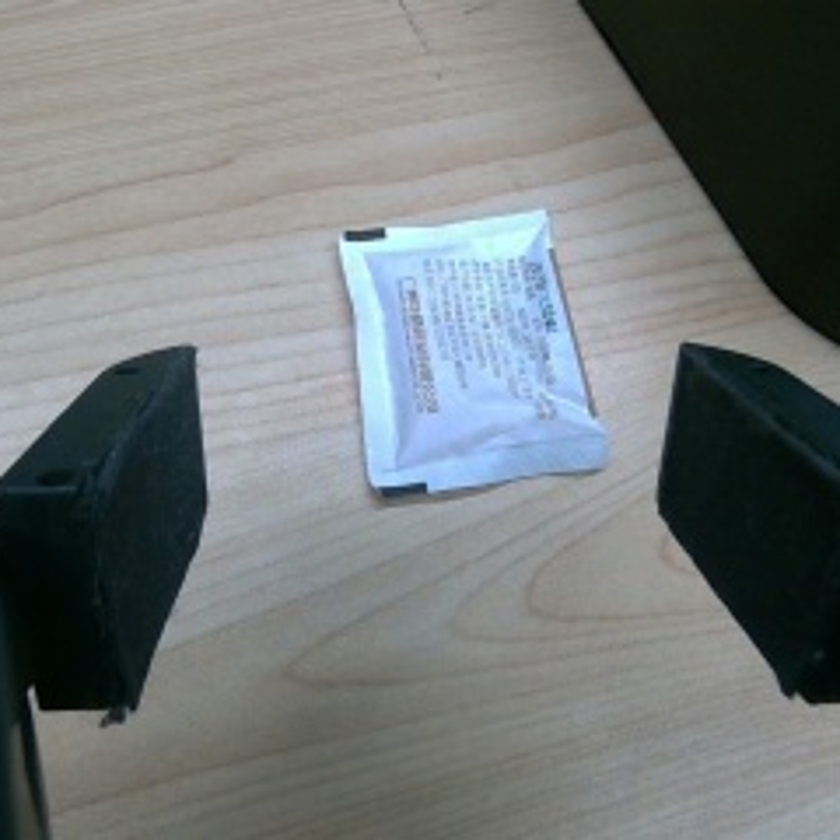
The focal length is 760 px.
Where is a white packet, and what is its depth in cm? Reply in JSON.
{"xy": [467, 351], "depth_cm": 16.7}
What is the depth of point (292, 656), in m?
0.14
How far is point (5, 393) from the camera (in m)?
0.16
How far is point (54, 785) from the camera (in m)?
0.12
